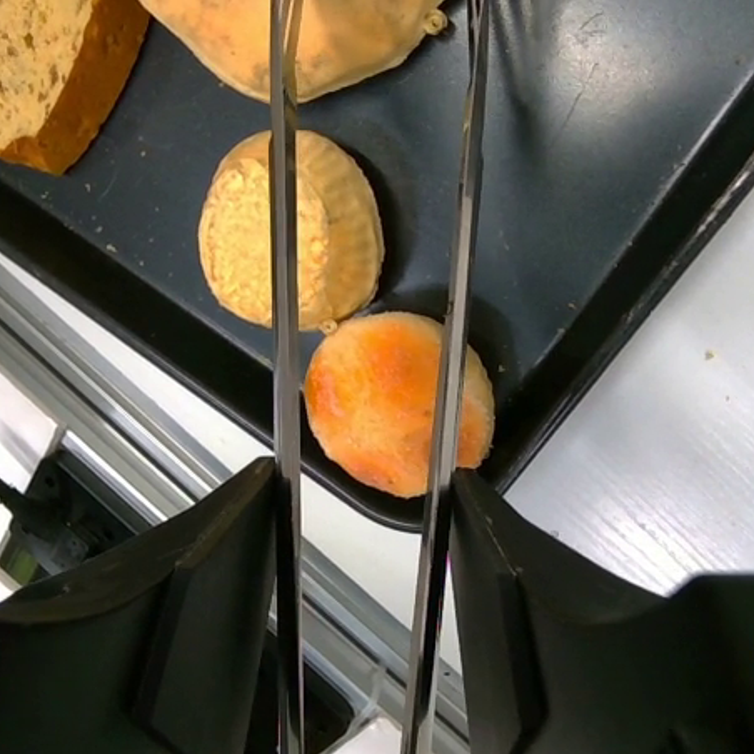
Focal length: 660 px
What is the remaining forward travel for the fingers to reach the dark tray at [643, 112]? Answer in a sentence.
Depth-wise, along the approach, the dark tray at [643, 112] lies in front of the fingers by 0.107 meters.
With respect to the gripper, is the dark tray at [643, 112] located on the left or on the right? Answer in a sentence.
The dark tray at [643, 112] is positioned to the gripper's right.
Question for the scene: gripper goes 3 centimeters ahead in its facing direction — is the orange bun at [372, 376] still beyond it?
Yes.
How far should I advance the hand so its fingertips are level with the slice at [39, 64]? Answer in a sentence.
Counting only the direction the gripper points, the slice at [39, 64] is ahead of the jaw tips by 0.154 meters.
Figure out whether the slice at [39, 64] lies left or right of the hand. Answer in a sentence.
To grasp the slice at [39, 64], the jaws have to slide left.
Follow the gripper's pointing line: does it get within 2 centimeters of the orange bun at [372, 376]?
No.
